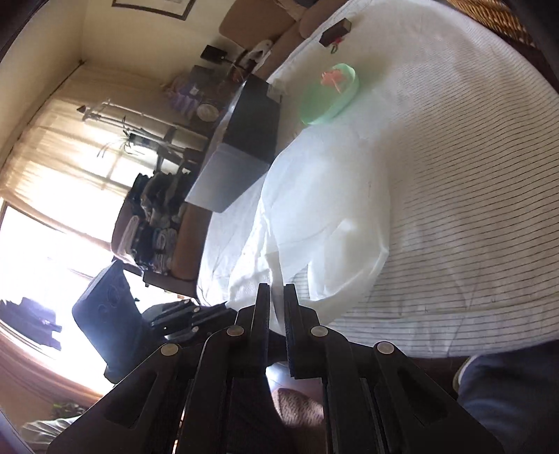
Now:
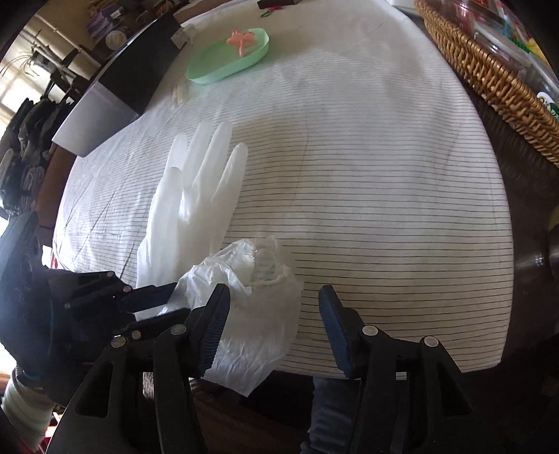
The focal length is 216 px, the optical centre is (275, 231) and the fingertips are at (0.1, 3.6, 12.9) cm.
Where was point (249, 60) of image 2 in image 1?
[350, 93]
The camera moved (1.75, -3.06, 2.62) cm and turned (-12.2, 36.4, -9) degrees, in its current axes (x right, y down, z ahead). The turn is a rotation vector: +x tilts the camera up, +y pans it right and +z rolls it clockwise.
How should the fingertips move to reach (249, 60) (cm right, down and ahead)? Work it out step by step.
Same point in image 1: (350, 93)
Lens distortion: too large to triangulate
Depth by eye ≈ 20.9 cm
Right of the camera ≈ -3.2 cm
Down from the camera ≈ -21.8 cm
From the fingertips = (right, down, depth) − fingertips = (-3.2, -21.8, 20.9) − (0.1, 3.6, 12.9) = (-3.3, -25.4, 8.0) cm
Between the fingers? no
